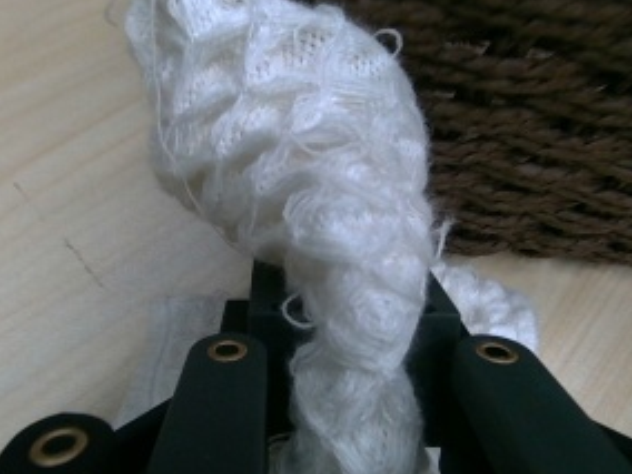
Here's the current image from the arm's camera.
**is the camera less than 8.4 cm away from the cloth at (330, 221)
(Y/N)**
Y

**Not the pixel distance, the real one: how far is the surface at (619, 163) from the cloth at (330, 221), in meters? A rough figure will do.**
It's about 0.09 m.

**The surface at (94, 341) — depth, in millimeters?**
It's 129 mm away.

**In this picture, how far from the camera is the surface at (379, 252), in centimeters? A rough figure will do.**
Estimated at 7 cm.

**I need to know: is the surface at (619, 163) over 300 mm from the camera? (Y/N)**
N

